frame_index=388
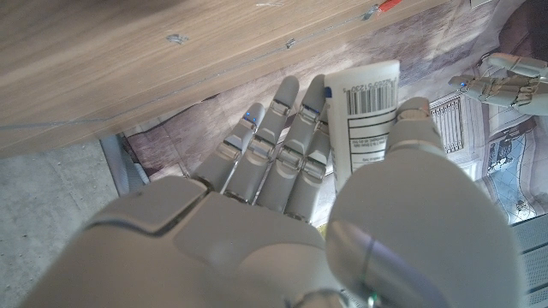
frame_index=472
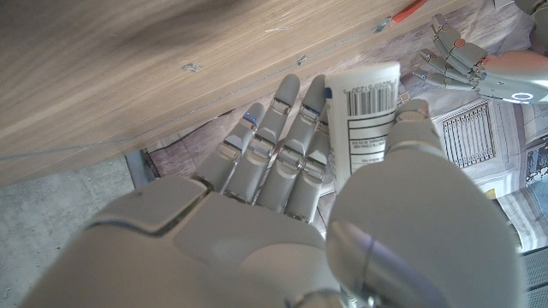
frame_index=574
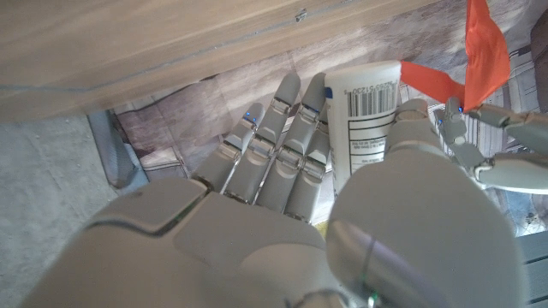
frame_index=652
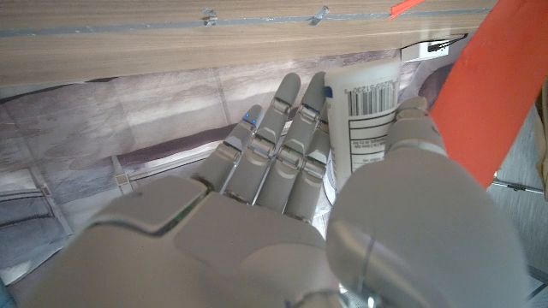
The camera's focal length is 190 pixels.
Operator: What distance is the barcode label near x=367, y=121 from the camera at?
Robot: 97 mm.
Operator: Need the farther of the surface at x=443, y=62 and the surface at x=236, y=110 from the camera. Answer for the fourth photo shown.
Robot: The surface at x=443, y=62.
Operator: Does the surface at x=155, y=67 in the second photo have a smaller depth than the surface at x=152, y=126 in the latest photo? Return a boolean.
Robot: True
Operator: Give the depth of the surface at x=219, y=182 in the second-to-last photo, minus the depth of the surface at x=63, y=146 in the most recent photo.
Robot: -364 mm.
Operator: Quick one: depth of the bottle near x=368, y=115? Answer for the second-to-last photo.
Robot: 98 mm.
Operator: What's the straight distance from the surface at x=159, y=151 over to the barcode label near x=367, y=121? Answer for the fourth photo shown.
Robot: 546 mm.
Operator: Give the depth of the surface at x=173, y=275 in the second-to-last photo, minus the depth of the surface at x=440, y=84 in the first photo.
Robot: -606 mm.
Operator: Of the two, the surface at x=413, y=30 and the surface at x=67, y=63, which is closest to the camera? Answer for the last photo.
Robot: The surface at x=67, y=63.
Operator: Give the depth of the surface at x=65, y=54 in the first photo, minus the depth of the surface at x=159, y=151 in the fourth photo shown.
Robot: -352 mm.
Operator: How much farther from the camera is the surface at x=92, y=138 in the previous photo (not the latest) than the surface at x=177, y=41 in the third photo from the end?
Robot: 439 mm.
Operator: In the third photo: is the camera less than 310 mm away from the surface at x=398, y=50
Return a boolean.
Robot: False
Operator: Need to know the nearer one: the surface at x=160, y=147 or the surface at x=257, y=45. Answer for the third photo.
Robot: The surface at x=257, y=45.
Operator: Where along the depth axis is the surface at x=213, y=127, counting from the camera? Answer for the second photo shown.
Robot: 696 mm.
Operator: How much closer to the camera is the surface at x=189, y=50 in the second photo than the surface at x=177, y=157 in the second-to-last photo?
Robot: 526 mm.
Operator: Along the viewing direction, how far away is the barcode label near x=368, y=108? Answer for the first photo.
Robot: 99 mm.
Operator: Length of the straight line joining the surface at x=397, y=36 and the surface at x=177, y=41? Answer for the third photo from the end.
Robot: 717 mm.
